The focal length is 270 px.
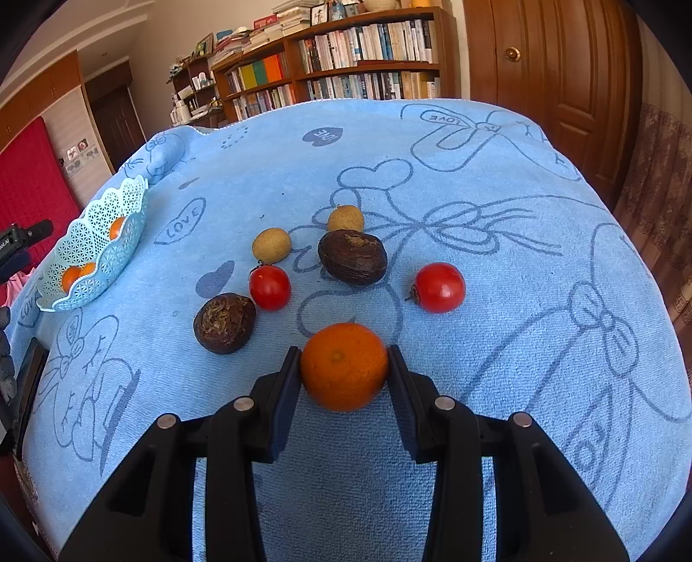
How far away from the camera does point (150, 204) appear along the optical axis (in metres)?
0.311

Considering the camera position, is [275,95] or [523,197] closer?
[523,197]

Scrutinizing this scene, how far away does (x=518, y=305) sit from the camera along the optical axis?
0.437 ft

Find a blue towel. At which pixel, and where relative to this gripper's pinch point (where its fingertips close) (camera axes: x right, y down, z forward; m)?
(498, 182), offset (0.150, -0.137, 0.086)

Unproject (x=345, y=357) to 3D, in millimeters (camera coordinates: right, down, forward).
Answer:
(1, 28, 101)

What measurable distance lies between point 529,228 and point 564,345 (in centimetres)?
10.2

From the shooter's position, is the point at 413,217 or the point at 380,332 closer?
the point at 380,332

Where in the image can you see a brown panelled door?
(558, 78)

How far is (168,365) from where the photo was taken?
143mm

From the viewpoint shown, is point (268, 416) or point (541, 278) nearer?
point (268, 416)

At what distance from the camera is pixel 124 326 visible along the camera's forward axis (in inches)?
6.71

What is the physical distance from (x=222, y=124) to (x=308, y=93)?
876 mm

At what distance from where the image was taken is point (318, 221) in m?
0.212

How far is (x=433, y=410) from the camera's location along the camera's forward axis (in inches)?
2.79

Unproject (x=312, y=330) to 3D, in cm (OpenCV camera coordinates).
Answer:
(-1.7, 2.6, 14.7)

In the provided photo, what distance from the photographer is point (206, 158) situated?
40.0 centimetres

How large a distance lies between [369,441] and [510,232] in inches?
6.85

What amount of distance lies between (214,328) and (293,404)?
0.231ft

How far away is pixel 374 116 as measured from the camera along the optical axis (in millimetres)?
380
